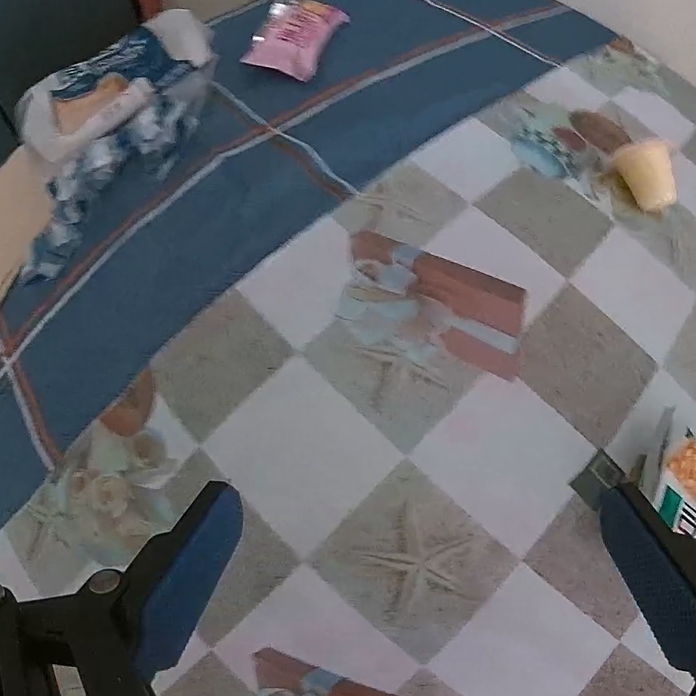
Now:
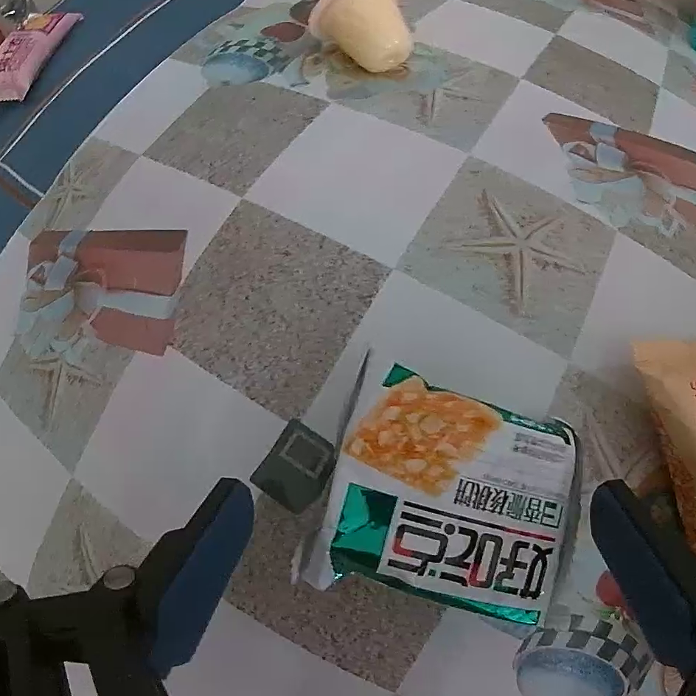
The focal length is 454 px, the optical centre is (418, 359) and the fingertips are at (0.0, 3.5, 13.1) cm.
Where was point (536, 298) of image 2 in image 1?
out of view
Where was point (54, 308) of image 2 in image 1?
[391, 308]
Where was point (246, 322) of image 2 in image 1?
[574, 376]
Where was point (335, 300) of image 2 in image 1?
[627, 376]
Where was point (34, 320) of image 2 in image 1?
[363, 310]
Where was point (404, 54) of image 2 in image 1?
[667, 204]
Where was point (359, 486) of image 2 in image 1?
[671, 488]
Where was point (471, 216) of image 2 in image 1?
out of view
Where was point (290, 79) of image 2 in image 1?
[585, 189]
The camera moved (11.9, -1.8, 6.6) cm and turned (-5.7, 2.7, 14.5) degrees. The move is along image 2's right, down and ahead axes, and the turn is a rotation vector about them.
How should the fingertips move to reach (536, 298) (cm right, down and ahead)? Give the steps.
Match in image 1: out of view, so can't triangulate
Estimated depth ≈ 15.1 cm
Right of the camera = (x − centre x) × depth ÷ focal length = (536 − 418) × 15.1 ÷ 454 = 3.9 cm
Down from the camera = (y − centre y) × depth ÷ focal length = (298 − 359) × 15.1 ÷ 454 = -2.0 cm
From the fingertips = (right, down, depth) − fingertips = (3.9, -2.0, 15.1) − (0.0, 3.5, 13.1) = (3.9, -5.5, 2.0) cm
If I closed now, would that point be between the fingertips? no
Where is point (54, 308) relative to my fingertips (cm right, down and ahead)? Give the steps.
Match in image 1: (391, 308)
Lens distortion: too large to triangulate
Estimated depth ≈ 14.0 cm
Right of the camera ≈ -14.9 cm
Down from the camera ≈ -2.1 cm
From the fingertips = (right, down, depth) − fingertips = (-14.9, -2.1, 14.0) − (0.0, 3.5, 13.1) = (-14.9, -5.6, 0.9) cm
If I closed now, would that point be between the fingertips? no
